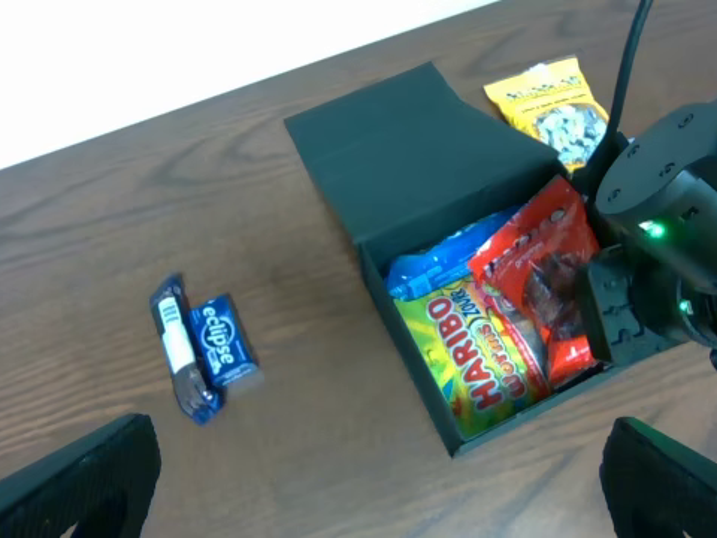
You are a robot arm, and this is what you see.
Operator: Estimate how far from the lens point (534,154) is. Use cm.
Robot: 43.5 centimeters.
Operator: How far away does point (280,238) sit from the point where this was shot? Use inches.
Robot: 20.2 inches.
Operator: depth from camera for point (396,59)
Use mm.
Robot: 618 millimeters.
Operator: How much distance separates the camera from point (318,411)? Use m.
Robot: 0.428 meters.
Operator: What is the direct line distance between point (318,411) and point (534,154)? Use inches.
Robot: 11.8 inches.
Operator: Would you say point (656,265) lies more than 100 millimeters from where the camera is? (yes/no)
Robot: Yes.
